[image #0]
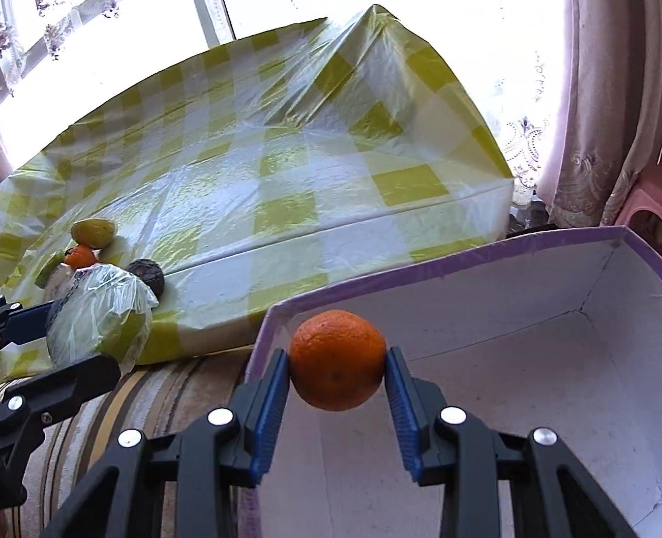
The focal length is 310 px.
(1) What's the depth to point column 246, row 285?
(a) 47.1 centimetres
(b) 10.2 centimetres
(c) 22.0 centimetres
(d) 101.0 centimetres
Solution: c
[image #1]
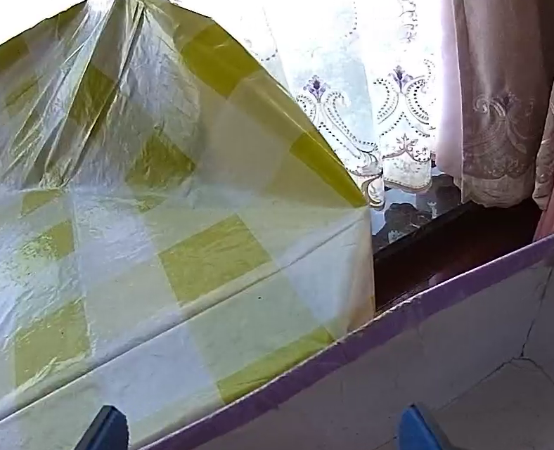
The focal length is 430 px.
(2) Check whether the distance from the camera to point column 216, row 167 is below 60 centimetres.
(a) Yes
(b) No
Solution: a
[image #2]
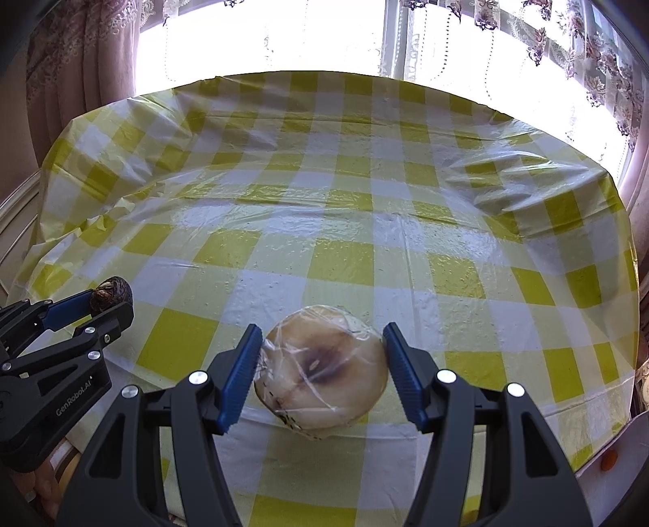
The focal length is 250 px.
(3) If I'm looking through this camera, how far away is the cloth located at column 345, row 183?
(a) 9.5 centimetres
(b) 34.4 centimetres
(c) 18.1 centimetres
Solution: b
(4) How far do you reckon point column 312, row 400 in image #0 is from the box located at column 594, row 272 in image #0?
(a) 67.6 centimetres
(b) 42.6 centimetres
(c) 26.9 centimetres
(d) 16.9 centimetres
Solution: c
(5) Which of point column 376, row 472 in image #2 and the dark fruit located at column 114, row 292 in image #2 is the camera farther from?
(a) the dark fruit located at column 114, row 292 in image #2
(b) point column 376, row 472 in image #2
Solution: a
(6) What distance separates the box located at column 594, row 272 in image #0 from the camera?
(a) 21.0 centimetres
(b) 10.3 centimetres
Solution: a
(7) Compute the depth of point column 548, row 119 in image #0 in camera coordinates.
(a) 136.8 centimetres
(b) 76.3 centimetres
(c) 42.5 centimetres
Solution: b
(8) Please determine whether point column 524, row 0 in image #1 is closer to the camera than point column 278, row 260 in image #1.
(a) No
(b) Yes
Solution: a
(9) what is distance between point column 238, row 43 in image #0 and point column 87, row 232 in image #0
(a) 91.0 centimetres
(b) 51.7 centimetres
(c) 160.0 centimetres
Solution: b
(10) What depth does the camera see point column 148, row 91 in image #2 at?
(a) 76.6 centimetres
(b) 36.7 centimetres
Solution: b
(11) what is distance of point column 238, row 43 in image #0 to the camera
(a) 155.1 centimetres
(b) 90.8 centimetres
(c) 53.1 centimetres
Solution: c
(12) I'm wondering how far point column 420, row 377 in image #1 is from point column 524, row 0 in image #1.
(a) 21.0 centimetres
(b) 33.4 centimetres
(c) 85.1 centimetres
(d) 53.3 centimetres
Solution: c
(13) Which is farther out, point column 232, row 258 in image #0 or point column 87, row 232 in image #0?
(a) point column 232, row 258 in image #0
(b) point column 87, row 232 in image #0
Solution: b
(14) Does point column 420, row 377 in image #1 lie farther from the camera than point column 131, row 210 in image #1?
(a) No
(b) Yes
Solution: a
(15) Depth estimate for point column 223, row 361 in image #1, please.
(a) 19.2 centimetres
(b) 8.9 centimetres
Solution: a
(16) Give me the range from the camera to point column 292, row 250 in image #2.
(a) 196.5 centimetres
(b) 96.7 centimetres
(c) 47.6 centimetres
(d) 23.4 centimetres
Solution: d
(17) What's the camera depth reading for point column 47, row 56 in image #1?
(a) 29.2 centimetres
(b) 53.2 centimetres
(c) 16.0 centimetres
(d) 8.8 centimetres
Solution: b
